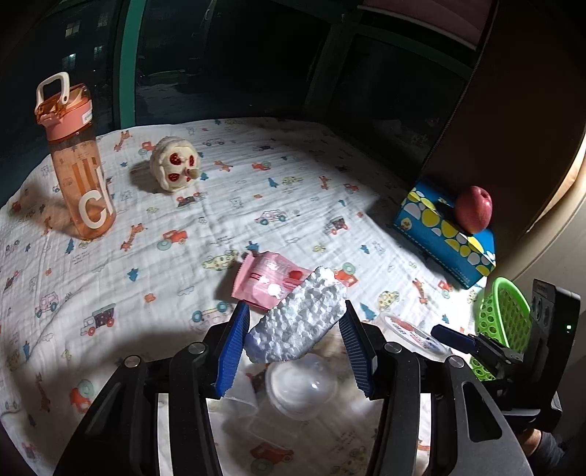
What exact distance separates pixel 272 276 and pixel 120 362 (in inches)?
7.88

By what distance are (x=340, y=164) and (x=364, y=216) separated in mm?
202

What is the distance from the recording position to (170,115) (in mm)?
410

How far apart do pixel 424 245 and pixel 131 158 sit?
24.53 inches

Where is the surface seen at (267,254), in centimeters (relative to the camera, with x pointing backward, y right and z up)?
(-26.4, -2.9, -0.7)

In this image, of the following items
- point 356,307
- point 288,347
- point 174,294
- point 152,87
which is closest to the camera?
point 288,347

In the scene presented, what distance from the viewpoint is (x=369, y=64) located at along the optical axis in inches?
20.08

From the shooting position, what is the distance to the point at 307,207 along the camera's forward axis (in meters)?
0.39

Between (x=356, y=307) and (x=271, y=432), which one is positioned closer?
(x=271, y=432)

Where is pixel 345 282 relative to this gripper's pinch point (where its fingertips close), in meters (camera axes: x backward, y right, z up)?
(-0.170, 0.072, -0.011)

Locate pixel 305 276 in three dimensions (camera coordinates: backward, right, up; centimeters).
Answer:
(-26.6, 1.5, -3.3)

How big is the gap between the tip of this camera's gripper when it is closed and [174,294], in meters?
0.17

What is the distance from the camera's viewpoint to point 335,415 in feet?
0.60

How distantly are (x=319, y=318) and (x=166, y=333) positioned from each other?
177 mm

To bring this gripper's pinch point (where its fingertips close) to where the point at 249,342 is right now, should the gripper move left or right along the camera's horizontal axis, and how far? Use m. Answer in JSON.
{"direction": "left", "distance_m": 0.022}

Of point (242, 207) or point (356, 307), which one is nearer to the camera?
point (356, 307)

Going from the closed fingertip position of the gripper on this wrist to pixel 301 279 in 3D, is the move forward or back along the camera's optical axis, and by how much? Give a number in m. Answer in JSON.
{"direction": "forward", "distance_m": 0.134}

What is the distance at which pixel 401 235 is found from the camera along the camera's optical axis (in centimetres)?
40.6

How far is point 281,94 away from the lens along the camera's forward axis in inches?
23.03

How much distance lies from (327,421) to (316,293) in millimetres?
166

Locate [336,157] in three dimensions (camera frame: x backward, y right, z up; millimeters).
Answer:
(-564, 118, 247)

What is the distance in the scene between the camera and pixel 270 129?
1.836 ft

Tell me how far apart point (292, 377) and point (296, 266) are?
134 mm

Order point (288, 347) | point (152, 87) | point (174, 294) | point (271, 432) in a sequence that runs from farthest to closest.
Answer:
point (152, 87)
point (174, 294)
point (271, 432)
point (288, 347)

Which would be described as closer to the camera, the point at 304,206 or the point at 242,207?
the point at 242,207

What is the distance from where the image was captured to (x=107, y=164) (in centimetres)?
32.6

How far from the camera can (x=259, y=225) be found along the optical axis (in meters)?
0.33
